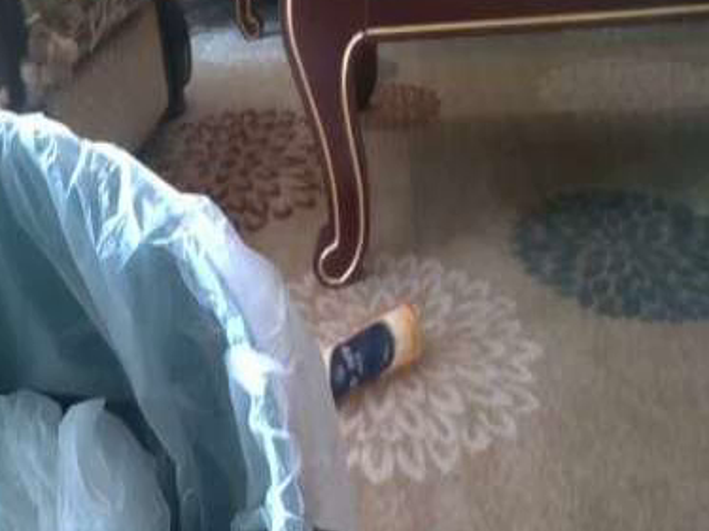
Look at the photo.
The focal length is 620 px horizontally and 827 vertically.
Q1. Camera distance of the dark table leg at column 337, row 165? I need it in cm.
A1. 96.0

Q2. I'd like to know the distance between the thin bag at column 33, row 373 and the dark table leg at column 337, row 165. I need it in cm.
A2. 74.2

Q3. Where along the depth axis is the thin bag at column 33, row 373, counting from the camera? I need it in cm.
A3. 24.0

